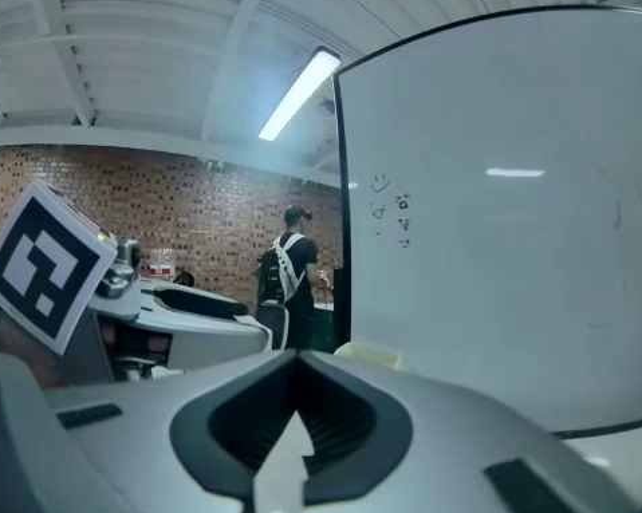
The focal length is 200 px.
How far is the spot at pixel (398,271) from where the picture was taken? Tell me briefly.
That's 38cm.

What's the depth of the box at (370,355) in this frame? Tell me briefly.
I'd say 40cm.

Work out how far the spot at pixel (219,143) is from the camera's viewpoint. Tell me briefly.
Roughly 218cm from the viewpoint.

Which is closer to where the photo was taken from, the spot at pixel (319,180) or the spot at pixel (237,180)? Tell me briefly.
The spot at pixel (237,180) is the nearer one.

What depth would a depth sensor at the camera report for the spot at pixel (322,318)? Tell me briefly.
Somewhere near 245cm.

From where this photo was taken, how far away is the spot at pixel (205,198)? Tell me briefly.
Roughly 209cm from the viewpoint.

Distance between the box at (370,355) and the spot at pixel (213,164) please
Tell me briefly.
roughly 263cm

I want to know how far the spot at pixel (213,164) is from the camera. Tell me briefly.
Close to 215cm.

